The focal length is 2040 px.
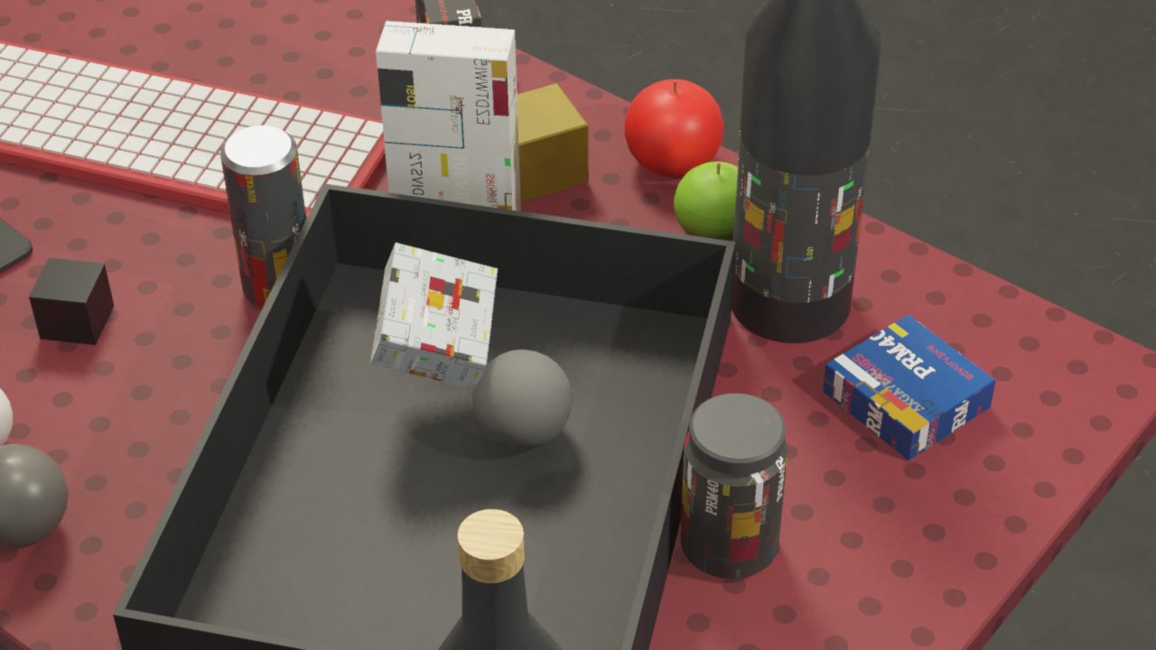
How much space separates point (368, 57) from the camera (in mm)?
1704

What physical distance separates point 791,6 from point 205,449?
0.463 meters

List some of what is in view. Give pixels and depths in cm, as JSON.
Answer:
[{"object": "box", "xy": [434, 316], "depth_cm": 134.6}, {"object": "can", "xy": [263, 204], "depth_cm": 140.9}]

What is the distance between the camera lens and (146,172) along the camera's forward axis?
5.162ft

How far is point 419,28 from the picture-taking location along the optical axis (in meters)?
1.432

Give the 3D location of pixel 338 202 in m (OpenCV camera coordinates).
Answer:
(-0.173, -0.088, 1.472)

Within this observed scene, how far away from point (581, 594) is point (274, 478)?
22.7 centimetres

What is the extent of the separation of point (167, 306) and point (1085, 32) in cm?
164.9

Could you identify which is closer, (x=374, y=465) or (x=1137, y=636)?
(x=374, y=465)

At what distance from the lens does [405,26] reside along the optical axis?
1.434 metres

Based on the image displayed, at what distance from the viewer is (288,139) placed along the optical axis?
1.412m

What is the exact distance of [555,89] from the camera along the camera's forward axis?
1.575 metres

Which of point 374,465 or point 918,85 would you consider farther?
point 918,85

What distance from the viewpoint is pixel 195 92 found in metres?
1.643

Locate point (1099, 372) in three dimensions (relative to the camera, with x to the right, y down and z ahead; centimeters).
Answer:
(36.6, 3.3, 143.1)

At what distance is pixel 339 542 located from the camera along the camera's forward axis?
132.1 cm

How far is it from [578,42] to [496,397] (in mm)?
1474

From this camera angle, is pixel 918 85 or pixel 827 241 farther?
pixel 918 85
